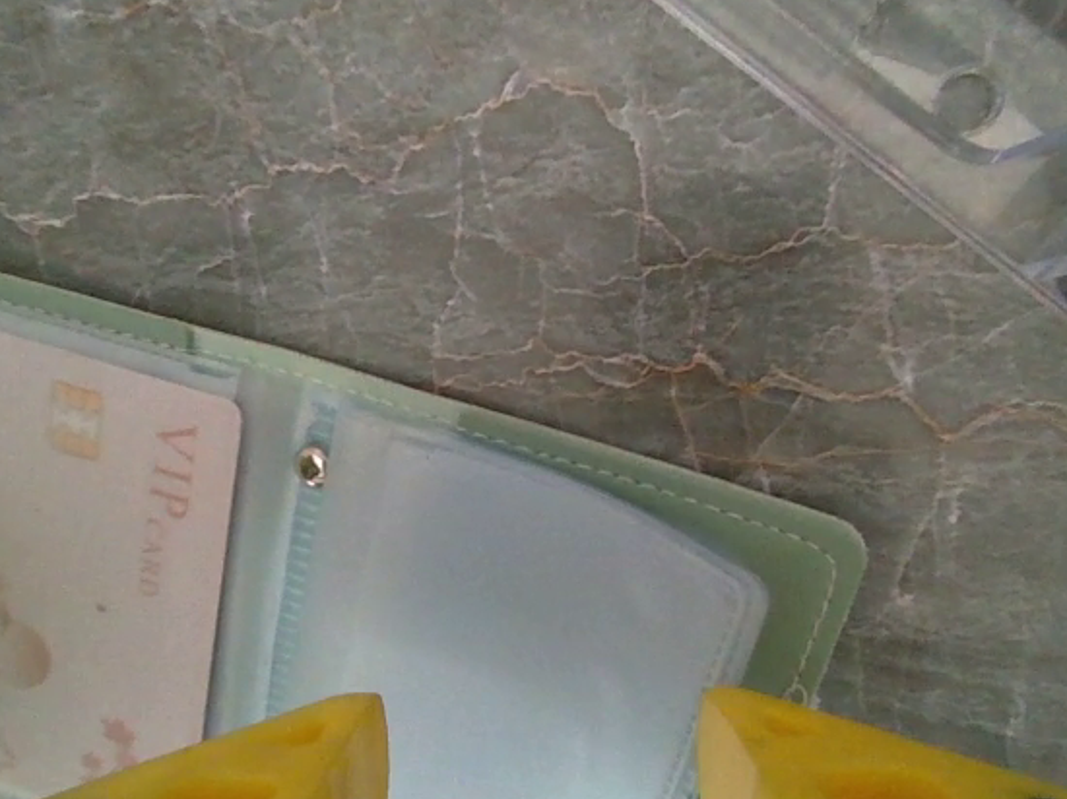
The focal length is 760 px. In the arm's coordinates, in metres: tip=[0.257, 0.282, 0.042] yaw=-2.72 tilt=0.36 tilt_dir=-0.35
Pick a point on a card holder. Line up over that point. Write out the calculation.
Card holder: at (813, 582)
Where the gripper would land: (578, 638)
Offset right in the picture: about 0.034 m
Offset up in the picture: about 0.012 m
Picture right, in the arm's axes = (cos(yaw), sin(yaw)) = (cos(-2.72), sin(-2.72)) = (-0.912, -0.409)
Picture up, in the arm's axes = (-sin(yaw), cos(yaw)) = (0.409, -0.912)
Move = offset right * picture right + offset up * picture up = 0.034 * (-0.912, -0.409) + 0.012 * (0.409, -0.912) = (-0.026, -0.025) m
Target = tip + move = (0.257, 0.282) + (-0.026, -0.025) = (0.231, 0.257) m
Length of the move = sqrt((-0.026)^2 + (-0.025)^2) = 0.036 m
Already lined up (within 0.02 m)? 0.036 >= 0.02, so no
